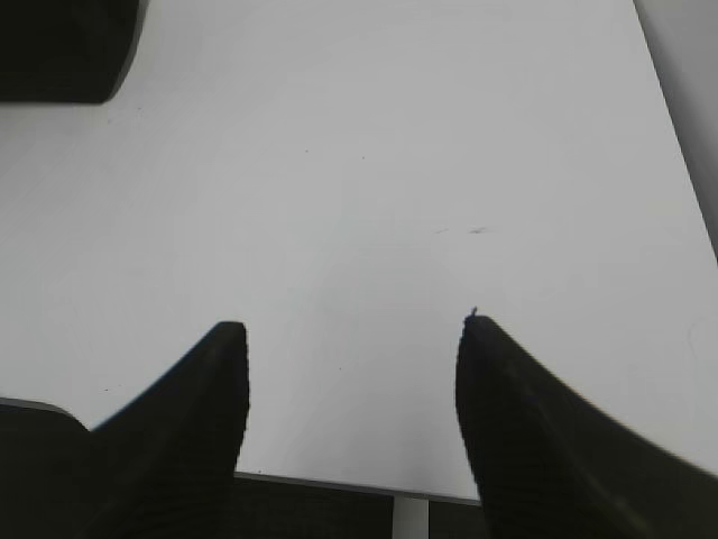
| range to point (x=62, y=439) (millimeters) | 300 |
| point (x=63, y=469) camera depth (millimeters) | 67 |
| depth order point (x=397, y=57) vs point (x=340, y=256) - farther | point (x=397, y=57) |
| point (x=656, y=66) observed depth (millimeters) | 509 |
